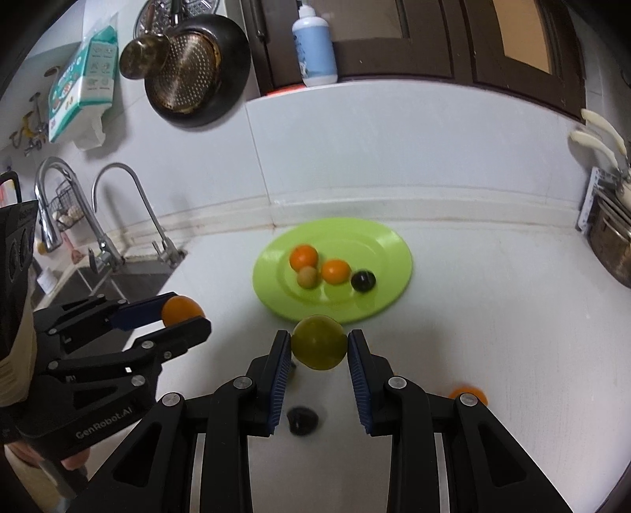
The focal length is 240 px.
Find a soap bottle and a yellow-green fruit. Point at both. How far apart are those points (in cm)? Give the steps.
Soap bottle: at (316, 66), depth ~ 28.1 cm
Yellow-green fruit: at (318, 341), depth ~ 11.1 cm
Gap across the image ~ 35.3 cm
Depth gap = 28.1 - 11.1 = 17.0 cm
Total distance = sqrt(gap across the image**2 + depth gap**2) = sqrt(35.3**2 + 17.0**2) = 39.2 cm
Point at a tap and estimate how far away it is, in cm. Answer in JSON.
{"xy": [169, 253], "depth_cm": 44.1}
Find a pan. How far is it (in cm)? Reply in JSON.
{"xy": [200, 82], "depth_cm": 26.3}
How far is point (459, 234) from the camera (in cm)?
36.6
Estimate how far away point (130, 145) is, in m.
0.378
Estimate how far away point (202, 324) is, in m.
0.137
